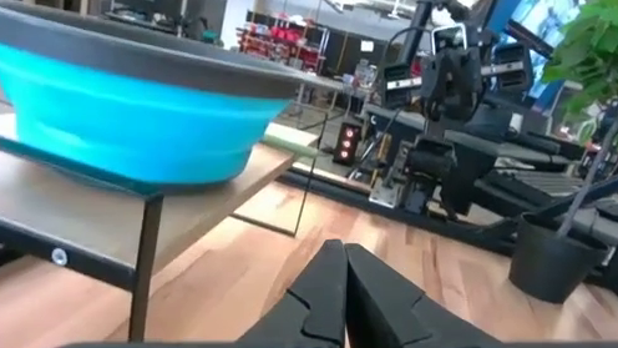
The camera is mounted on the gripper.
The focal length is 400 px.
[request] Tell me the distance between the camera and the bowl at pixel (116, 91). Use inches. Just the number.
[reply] 7.3
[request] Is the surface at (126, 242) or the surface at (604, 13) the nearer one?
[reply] surface at (126, 242)
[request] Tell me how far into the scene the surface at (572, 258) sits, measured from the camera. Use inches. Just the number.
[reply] 21.5
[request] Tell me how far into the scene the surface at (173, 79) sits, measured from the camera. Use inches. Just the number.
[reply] 7.6
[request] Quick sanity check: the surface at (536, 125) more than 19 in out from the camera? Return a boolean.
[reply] True
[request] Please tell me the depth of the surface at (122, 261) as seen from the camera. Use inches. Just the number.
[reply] 6.4
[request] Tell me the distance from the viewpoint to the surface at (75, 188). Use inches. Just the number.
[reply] 8.2
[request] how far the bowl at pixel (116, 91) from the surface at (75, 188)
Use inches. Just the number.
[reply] 2.4
